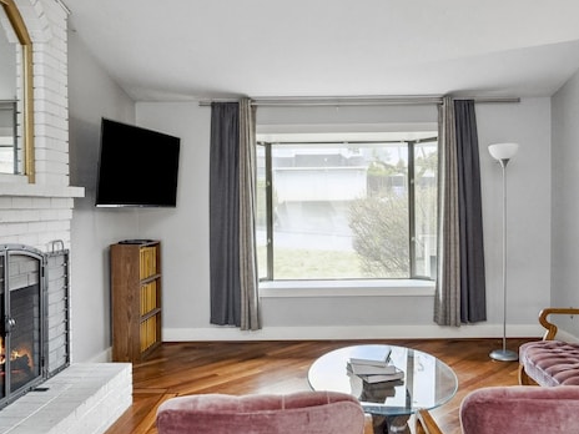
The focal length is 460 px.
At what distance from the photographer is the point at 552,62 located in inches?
148

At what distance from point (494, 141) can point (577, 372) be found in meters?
2.72

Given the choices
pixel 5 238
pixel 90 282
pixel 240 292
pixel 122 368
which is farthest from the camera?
pixel 240 292

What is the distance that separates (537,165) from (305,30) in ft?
8.74

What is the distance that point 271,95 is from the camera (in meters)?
4.49

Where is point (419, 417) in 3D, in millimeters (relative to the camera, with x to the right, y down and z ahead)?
(472, 724, 1636)

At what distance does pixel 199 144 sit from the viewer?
4643 millimetres

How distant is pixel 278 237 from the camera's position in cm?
504

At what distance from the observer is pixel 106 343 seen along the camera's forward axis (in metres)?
4.03

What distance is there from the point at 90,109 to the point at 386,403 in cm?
321

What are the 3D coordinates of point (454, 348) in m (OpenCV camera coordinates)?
(1.52, 1.21, 4.15)

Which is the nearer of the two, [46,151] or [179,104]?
[46,151]

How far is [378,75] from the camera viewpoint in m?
4.03

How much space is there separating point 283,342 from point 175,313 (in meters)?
1.12

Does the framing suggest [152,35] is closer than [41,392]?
No

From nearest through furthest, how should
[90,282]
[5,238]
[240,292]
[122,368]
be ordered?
1. [5,238]
2. [122,368]
3. [90,282]
4. [240,292]

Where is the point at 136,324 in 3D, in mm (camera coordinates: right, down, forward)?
(-1292, 920, 4014)

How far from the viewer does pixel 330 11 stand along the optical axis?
3213 millimetres

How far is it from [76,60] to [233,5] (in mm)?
1336

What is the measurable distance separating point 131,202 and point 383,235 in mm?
2582

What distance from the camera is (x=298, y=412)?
1150 millimetres

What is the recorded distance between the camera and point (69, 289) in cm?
323

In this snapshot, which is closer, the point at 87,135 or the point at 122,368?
the point at 122,368
